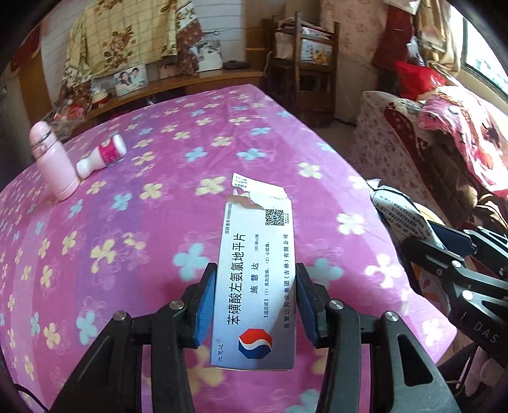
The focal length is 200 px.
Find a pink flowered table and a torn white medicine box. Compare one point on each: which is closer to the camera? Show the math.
Pink flowered table: at (133, 203), depth ≈ 23.8 cm
Torn white medicine box: at (257, 264), depth ≈ 10.9 cm
Comparison: 10.9 < 23.8
Answer: torn white medicine box
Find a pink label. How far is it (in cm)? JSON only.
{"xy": [103, 155], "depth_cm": 27.3}
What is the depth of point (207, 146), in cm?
32.3
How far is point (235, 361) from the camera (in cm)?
8.1
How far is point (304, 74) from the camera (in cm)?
107.1
